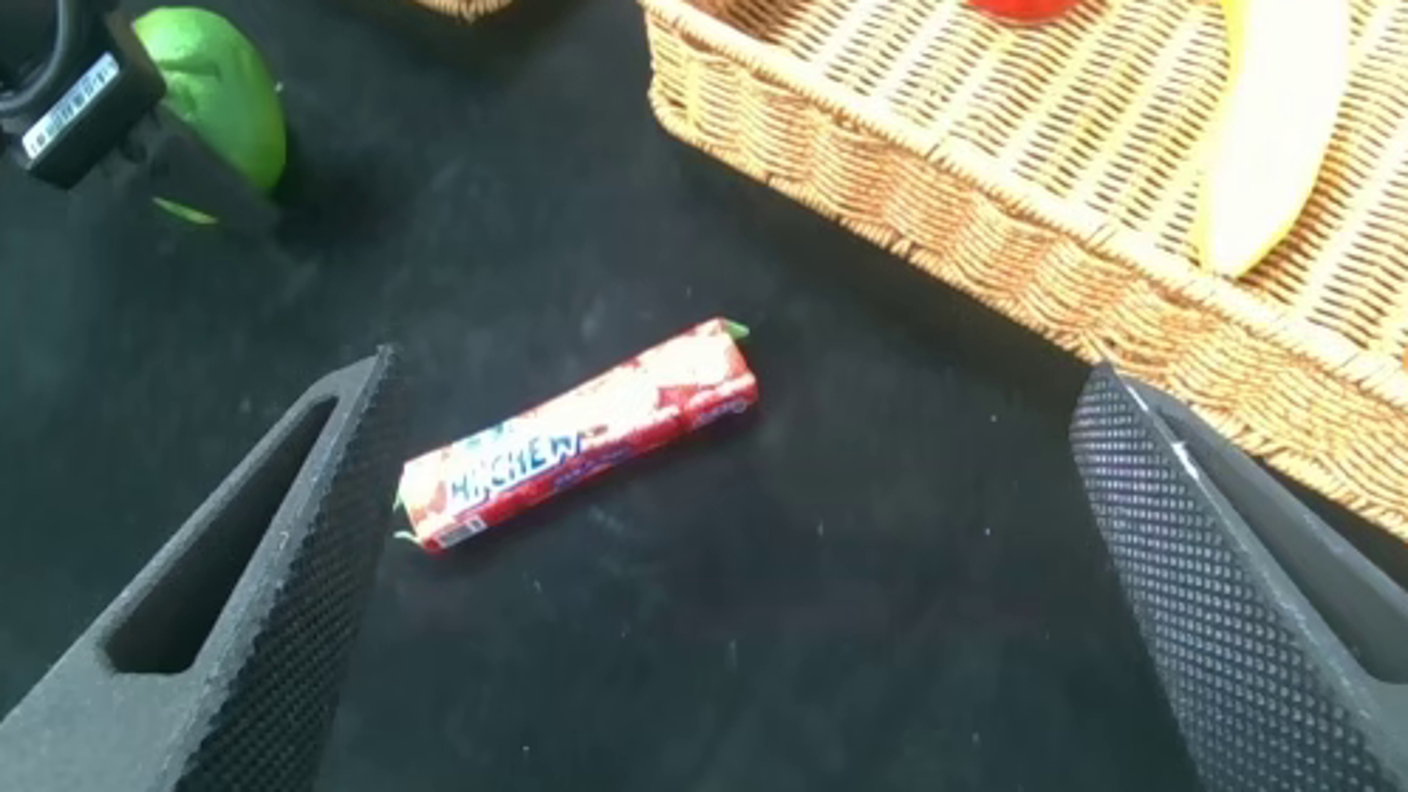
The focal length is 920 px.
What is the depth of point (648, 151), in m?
0.376
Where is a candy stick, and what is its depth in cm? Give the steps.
Pixel: (581, 434)
Edge pixels: (556, 397), (593, 476)
Size in the image = √((593 - 556)² + (476 - 397)²) = 87 px
Physical size ≈ 3.0 cm
Distance = focal length · physical size / size in the image = 920 · 3.0 / 87 = 31.7 cm
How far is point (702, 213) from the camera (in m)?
0.362
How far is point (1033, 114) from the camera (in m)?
0.352
